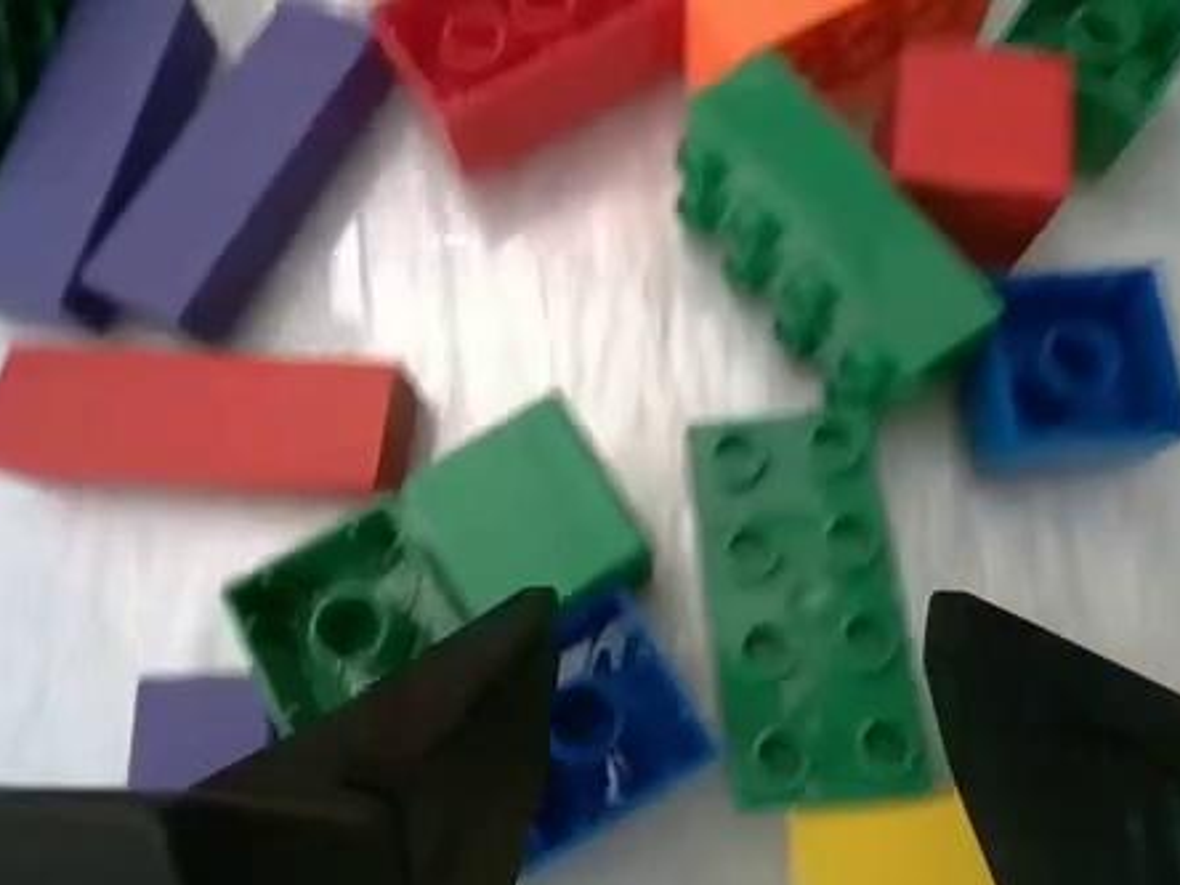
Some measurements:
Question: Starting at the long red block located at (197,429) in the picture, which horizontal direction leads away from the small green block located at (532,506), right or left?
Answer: left

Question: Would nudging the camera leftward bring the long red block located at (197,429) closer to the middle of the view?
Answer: yes

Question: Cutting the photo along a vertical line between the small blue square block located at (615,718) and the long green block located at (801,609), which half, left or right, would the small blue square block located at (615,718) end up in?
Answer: left

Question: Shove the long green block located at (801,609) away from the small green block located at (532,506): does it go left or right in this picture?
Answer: right

